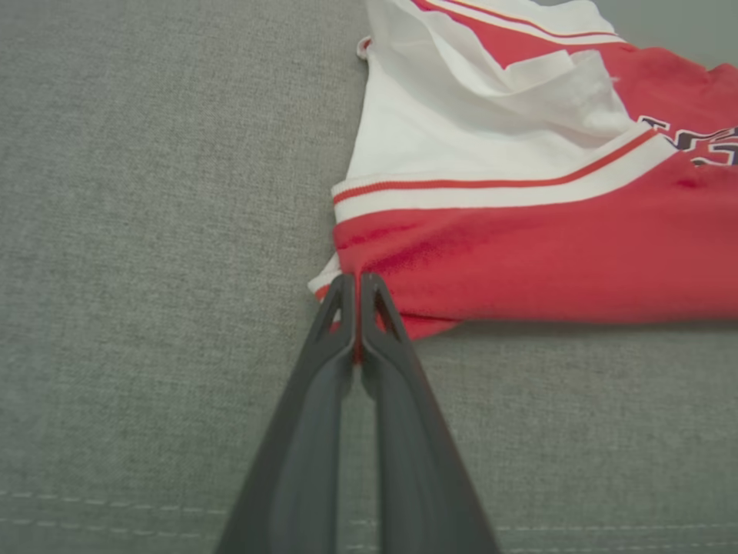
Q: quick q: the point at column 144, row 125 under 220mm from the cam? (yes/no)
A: yes
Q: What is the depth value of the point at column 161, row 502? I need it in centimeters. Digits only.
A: 8.8
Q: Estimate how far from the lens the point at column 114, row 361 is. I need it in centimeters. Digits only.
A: 9.6
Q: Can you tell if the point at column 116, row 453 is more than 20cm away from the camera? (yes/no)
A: no
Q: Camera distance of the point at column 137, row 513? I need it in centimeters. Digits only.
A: 8.6
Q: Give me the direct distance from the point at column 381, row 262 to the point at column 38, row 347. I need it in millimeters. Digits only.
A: 101
